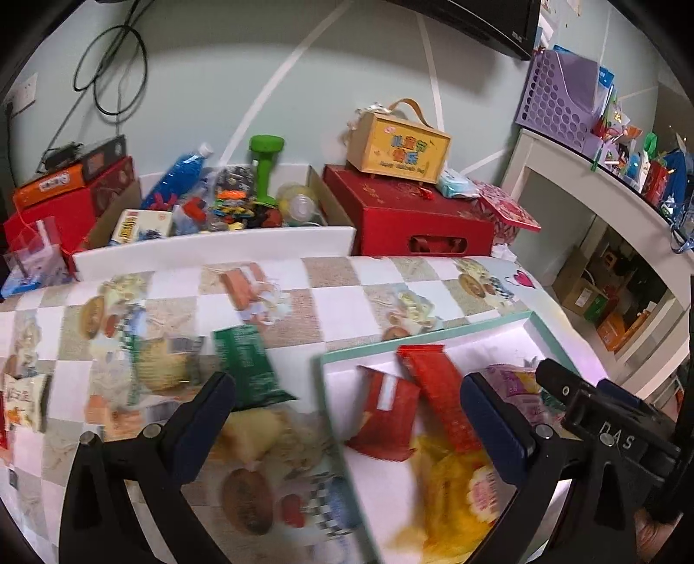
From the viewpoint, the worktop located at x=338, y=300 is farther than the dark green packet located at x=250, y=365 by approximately 9.8 cm.
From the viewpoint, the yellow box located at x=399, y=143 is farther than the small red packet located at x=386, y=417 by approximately 30.3 cm.
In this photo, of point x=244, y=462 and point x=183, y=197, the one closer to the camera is point x=244, y=462.
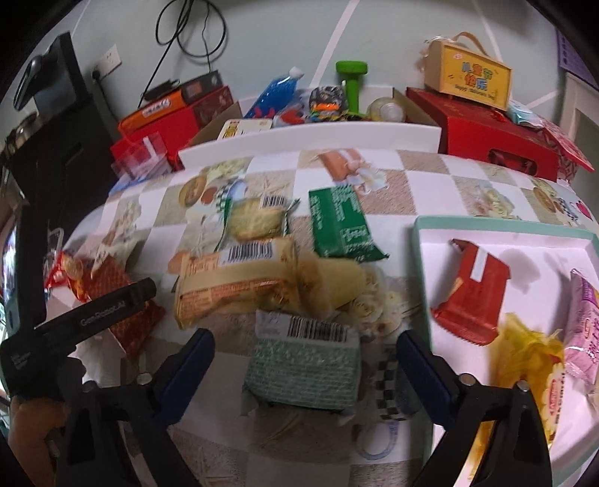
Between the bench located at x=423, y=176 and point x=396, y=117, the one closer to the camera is the bench located at x=423, y=176.
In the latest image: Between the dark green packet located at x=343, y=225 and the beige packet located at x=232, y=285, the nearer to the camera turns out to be the beige packet.
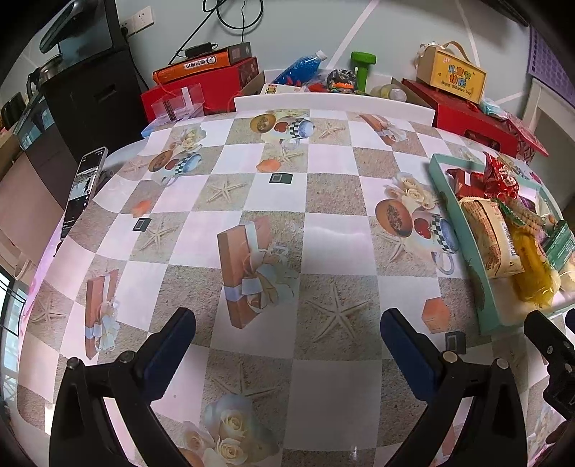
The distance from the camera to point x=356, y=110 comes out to 34.6 cm.
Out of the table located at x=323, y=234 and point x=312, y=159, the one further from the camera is point x=312, y=159.
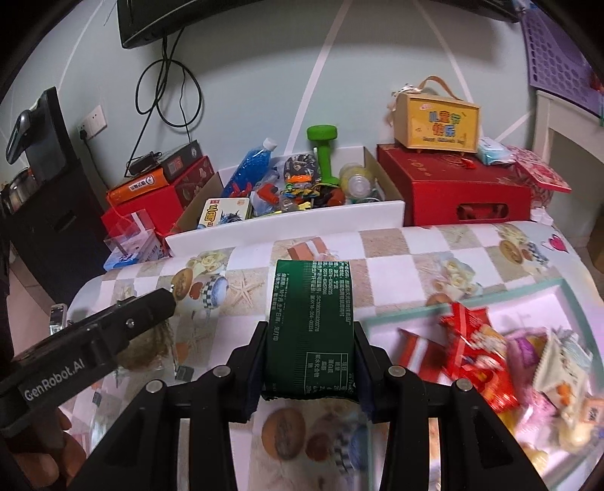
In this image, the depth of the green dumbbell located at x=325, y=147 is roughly 50.7 cm.
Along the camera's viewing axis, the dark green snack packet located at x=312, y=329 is 10.5 cm out.
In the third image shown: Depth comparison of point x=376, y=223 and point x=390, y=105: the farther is point x=390, y=105.
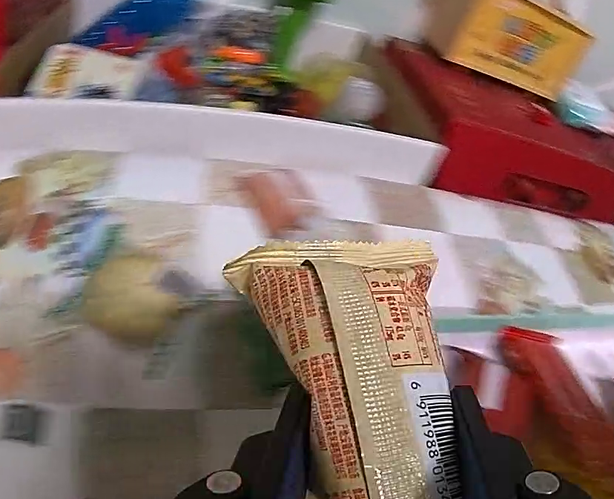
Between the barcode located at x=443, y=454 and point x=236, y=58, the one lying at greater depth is point x=236, y=58.
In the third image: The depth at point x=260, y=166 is 26.4 cm.
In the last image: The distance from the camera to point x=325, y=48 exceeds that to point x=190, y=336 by 36.7 cm.
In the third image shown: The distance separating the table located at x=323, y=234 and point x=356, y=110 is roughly 30.4 cm.
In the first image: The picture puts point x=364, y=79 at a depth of 44.3 cm.
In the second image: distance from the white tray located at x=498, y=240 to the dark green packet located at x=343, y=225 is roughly 15.2 cm
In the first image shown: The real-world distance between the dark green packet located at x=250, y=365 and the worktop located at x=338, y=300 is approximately 12.9 cm.
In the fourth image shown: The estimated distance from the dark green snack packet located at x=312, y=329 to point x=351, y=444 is 13.4 cm.
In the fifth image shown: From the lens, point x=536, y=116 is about 52.4 cm away.
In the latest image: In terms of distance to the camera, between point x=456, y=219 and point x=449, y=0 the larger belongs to point x=449, y=0.
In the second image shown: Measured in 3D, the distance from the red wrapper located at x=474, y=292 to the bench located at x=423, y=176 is 15.8 cm.
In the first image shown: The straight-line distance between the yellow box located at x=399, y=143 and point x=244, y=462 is 58.4 cm.
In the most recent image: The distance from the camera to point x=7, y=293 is 21.7 cm.
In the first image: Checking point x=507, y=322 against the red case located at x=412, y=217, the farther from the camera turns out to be the red case located at x=412, y=217.
